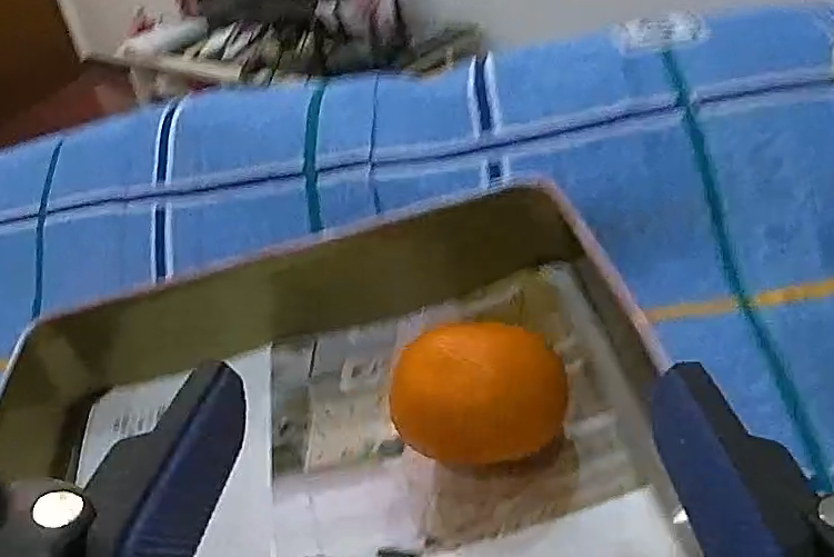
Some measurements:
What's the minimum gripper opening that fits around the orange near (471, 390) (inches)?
About 1.9 inches.
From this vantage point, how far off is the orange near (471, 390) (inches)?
About 6.6 inches.
